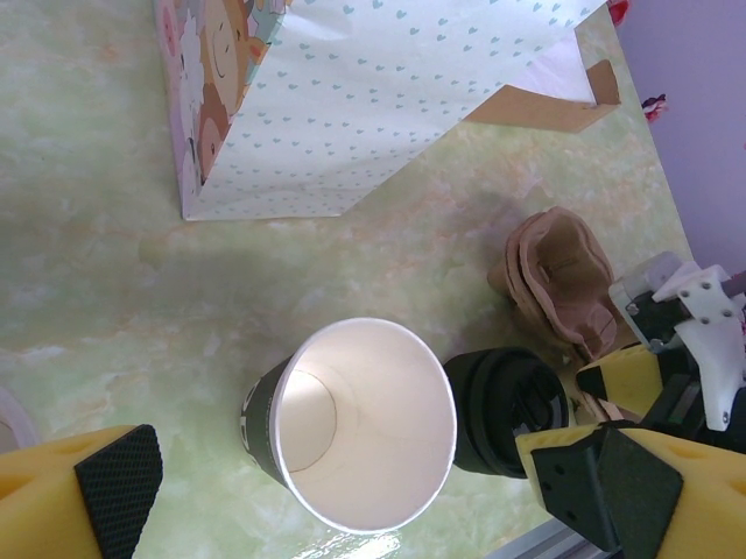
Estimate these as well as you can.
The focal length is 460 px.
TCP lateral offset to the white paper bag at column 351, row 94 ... left: 0.013 m
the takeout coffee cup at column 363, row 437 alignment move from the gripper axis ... left: 0.009 m / down: 0.139 m
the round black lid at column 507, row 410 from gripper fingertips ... 0.221 m
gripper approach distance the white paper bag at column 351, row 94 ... 0.133 m
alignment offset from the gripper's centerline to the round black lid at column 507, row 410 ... right: 0.082 m / down: 0.143 m
